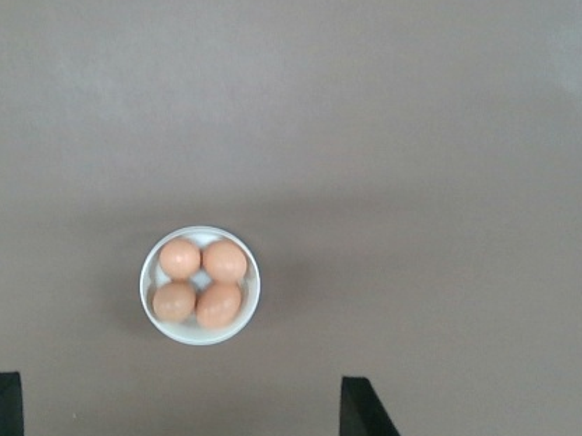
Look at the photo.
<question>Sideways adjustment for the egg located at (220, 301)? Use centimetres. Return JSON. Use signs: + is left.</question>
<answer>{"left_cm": -1.3}</answer>
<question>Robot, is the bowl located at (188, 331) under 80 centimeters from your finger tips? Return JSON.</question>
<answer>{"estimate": true}</answer>
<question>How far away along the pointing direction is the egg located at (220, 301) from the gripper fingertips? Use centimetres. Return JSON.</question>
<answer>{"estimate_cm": 36.7}</answer>
